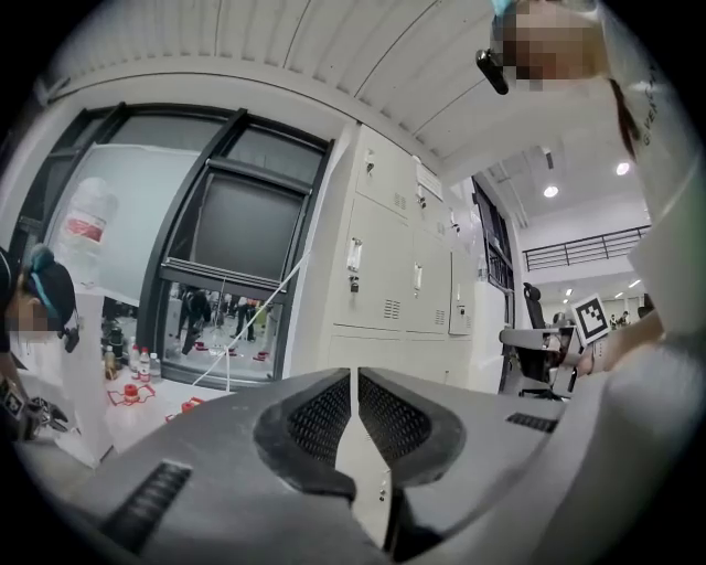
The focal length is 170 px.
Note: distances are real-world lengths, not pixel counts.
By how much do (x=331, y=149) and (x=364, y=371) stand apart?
186.1 centimetres

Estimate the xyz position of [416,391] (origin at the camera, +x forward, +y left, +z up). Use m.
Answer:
(0.072, -0.031, -0.055)

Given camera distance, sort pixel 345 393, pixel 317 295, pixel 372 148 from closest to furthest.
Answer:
pixel 345 393 < pixel 317 295 < pixel 372 148

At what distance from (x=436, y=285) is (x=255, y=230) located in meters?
1.233

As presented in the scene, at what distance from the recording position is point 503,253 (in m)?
3.967

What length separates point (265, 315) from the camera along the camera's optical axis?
1088mm

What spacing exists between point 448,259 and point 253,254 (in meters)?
1.242

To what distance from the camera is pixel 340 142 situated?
3.629ft

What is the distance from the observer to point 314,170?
1.427 metres

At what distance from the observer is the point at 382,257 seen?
56.8 cm

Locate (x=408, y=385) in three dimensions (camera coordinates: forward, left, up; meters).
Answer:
(0.079, -0.029, -0.056)

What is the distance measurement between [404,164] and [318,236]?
0.568 m

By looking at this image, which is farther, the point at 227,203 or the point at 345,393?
the point at 227,203

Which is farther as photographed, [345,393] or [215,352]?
[215,352]

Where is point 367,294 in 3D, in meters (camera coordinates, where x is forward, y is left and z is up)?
(0.522, -0.042, -0.039)

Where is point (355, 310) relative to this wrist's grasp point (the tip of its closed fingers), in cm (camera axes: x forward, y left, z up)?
(38.5, 0.4, -3.4)

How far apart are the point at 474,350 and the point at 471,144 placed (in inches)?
83.31

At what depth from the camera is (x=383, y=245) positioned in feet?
1.894

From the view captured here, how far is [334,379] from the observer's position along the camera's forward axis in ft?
0.299

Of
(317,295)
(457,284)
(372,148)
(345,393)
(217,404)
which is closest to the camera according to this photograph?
(217,404)

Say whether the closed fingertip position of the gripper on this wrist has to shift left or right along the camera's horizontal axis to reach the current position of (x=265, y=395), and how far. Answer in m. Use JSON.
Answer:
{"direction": "left", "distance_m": 0.050}

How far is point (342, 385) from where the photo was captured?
9.4 cm

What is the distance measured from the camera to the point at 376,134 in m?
0.660

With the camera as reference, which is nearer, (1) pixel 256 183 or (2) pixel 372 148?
(2) pixel 372 148

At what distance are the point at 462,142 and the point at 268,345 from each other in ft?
9.157

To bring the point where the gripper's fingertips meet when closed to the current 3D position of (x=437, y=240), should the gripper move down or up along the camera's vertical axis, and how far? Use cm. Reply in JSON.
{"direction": "up", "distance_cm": 25.9}

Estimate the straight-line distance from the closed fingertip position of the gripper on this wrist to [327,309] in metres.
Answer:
0.356
